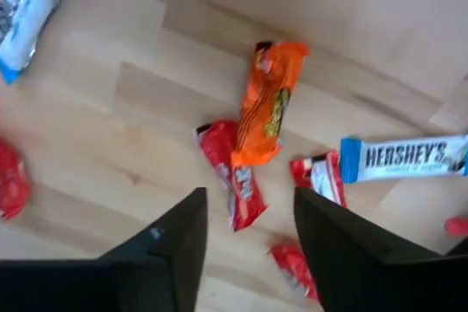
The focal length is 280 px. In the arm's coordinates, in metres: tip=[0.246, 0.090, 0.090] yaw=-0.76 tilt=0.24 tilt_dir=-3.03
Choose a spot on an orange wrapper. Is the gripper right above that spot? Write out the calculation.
Orange wrapper: pixel (268, 104)
Where the gripper would land: (268, 123)
Error right in the image ≈ 0.000 m
Error up in the image ≈ 0.011 m
Image right, in the arm's axes = (cos(yaw), sin(yaw)) = (cos(-0.76), sin(-0.76)) = (0.725, -0.689)
Image up, in the arm's axes = (-sin(yaw), cos(yaw)) = (0.689, 0.725)
Move = error right × image right + error up × image up = 0.000 × (0.725, -0.689) + 0.011 × (0.689, 0.725) = (0.008, 0.008) m
Goal = tip + move = (0.246, 0.090) + (0.008, 0.008) = (0.254, 0.098) m
Distance to move = √(0.008² + 0.008²) = 0.011 m
Lined up (within 0.02 m)? 0.011 < 0.02, so yes
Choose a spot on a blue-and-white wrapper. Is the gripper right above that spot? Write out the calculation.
Blue-and-white wrapper: pixel (415, 156)
Where the gripper would land: (268, 123)
Error right in the image ≈ 0.102 m
Error up in the image ≈ -0.027 m
Image right, in the arm's axes = (cos(yaw), sin(yaw)) = (cos(-0.76), sin(-0.76)) = (0.725, -0.689)
Image up, in the arm's axes = (-sin(yaw), cos(yaw)) = (0.689, 0.725)
Move = error right × image right + error up × image up = 0.102 × (0.725, -0.689) + (-0.027) × (0.689, 0.725) = (0.055, -0.090) m
Goal = tip + move = (0.246, 0.090) + (0.055, -0.090) = (0.301, 0.000) m
Distance to move = √(0.055² + (-0.090)²) = 0.105 m
Lined up (within 0.02 m)? 0.105 ≥ 0.02, so no
